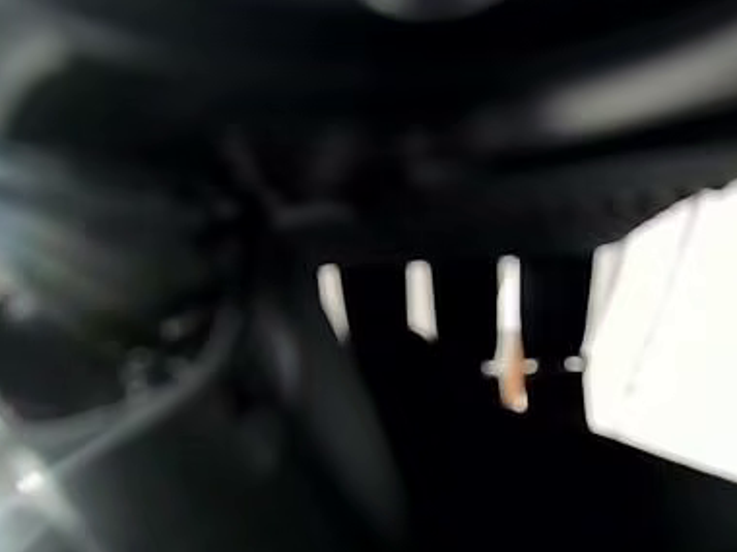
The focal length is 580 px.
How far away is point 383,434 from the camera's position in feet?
0.303

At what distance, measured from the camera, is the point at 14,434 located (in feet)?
0.236

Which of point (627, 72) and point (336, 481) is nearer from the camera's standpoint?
point (627, 72)

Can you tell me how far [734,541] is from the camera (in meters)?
0.090

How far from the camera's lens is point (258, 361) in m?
0.073

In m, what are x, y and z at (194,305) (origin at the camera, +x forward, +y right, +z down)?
(0.072, -0.020, 0.004)

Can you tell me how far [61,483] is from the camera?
7.2cm

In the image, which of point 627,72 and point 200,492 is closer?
point 627,72

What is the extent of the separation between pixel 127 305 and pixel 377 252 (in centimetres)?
2.9

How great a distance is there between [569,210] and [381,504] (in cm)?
5.3

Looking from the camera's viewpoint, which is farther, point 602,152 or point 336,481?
point 336,481

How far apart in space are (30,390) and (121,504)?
17 millimetres

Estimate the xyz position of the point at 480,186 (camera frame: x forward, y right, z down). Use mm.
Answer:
(63, 12, -9)

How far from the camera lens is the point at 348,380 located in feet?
0.279

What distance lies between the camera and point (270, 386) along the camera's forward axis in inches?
2.91

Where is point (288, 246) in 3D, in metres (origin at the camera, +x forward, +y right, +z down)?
(0.072, -0.009, -0.003)

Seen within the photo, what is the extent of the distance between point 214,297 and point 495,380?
0.251 feet

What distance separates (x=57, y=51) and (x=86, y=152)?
1.0 centimetres

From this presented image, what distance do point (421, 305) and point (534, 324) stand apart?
27mm

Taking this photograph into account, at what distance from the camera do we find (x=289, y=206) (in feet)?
0.219

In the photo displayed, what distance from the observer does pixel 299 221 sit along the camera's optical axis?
69mm
